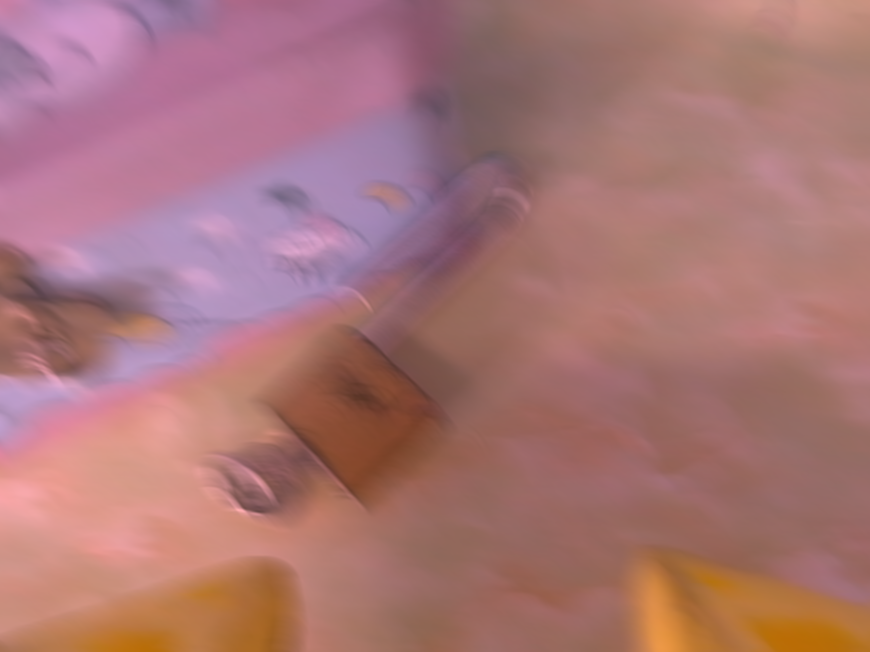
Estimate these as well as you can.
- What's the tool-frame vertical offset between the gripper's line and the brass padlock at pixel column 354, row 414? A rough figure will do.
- 3 mm up
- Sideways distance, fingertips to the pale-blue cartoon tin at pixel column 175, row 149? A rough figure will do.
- 41 mm to the left
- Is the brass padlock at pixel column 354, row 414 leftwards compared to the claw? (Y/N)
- Y
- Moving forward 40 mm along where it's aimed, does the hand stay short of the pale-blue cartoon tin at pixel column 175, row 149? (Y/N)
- N
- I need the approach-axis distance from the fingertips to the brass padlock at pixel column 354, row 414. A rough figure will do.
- 44 mm
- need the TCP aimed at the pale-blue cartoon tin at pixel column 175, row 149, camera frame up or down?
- up
